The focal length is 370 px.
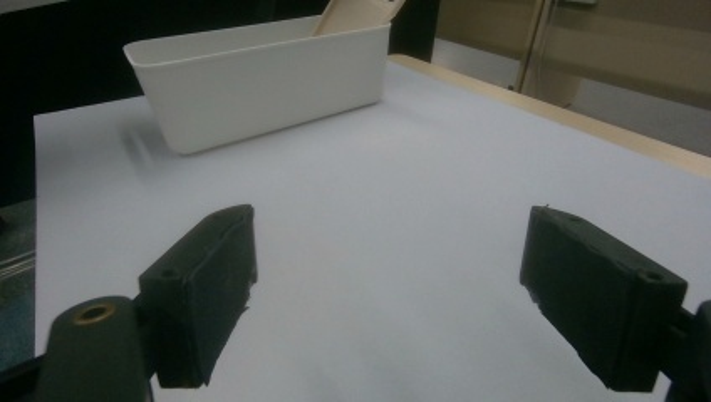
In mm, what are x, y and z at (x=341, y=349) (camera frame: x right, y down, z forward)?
(-8, 83, 204)

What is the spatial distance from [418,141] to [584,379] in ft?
0.85

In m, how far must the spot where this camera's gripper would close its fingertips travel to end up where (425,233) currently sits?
0.17

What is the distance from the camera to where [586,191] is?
314mm

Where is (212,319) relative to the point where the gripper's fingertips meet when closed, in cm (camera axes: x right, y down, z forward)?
(-3.6, 1.6, -4.3)

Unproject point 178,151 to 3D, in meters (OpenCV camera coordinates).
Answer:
(-0.175, -0.049, 0.360)

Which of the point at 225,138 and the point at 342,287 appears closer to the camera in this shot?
the point at 342,287

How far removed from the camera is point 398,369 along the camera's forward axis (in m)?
0.19

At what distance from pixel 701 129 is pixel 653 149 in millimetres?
1978

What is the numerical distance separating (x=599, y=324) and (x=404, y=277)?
0.563 feet

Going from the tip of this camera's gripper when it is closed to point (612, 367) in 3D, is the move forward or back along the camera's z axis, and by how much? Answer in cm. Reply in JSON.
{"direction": "back", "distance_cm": 4.1}

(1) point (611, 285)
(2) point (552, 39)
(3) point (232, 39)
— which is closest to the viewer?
(1) point (611, 285)

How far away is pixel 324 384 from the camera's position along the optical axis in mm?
188

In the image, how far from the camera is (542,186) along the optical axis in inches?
12.63

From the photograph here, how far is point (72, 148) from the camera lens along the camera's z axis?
38.1cm

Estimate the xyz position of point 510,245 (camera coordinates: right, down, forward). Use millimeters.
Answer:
(113, 33, 265)

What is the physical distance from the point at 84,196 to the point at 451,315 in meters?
0.32

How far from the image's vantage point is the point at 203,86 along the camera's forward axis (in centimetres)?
33.6

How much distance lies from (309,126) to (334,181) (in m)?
0.12

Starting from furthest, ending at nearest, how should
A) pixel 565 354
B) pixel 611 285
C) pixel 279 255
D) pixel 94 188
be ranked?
pixel 94 188 > pixel 279 255 > pixel 565 354 > pixel 611 285

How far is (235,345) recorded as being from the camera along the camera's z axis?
205 millimetres

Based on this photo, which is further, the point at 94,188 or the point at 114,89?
the point at 114,89

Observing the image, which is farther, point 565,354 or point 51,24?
point 51,24

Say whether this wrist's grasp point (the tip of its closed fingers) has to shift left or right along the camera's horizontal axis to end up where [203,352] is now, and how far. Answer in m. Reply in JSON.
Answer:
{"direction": "left", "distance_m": 0.037}

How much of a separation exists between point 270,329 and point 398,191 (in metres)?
0.16

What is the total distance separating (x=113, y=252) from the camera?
263mm

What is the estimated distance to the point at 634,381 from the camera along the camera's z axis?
0.233 ft
